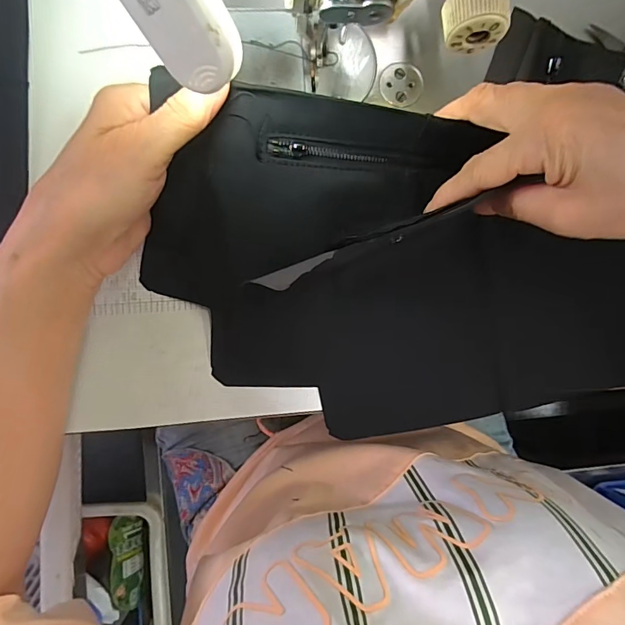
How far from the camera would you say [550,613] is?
0.545 feet

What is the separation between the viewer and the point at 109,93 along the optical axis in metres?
0.19

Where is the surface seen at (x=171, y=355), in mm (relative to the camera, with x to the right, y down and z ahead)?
(-82, 25, 244)

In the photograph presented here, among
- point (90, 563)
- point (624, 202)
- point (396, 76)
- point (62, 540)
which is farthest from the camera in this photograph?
point (90, 563)

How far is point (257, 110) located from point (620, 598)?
264mm

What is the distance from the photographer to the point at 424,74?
26.2 cm

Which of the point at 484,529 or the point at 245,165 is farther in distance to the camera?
the point at 245,165

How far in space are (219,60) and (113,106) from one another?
0.08 m

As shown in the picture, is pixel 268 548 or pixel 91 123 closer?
pixel 91 123

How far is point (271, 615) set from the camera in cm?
17.3

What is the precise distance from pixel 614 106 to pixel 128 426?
279 millimetres

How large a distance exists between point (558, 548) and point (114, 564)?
820 millimetres

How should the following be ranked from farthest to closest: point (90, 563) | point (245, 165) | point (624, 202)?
point (90, 563) → point (245, 165) → point (624, 202)

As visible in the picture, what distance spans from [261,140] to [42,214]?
0.358 feet

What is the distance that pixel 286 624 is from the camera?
6.55 inches

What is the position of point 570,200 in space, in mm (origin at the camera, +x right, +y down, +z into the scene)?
(113, -49, 184)

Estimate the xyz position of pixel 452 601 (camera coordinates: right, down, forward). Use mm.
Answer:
(57, 118, 173)

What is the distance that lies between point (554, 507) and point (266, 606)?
0.468ft

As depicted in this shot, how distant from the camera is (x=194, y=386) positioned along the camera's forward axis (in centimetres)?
24.4

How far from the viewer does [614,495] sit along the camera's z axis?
51.8 centimetres

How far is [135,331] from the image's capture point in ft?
0.79

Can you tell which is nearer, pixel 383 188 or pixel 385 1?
pixel 385 1

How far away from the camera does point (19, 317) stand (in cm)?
18.2
